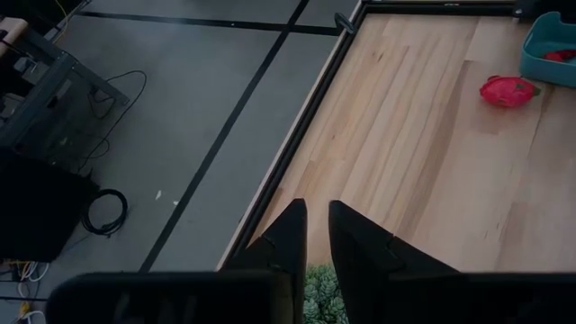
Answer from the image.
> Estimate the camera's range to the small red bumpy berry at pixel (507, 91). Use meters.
0.484 meters
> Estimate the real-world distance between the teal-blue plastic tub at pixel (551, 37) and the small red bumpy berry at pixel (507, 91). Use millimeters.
140 millimeters
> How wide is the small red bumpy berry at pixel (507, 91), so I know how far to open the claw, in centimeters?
5.1 centimeters
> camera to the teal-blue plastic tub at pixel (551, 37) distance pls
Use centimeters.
50.7 centimeters
